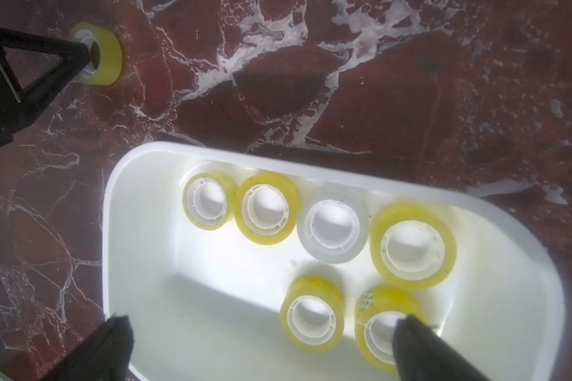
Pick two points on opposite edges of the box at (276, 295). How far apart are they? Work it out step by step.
True size ≈ 24.8 cm
Edges: (102, 267), (560, 342)
Size in the image = √((560 - 102)² + (342 - 267)²) = 464 px
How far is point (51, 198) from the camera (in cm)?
30.0
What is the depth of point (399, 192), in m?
0.13
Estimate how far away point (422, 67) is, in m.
0.17
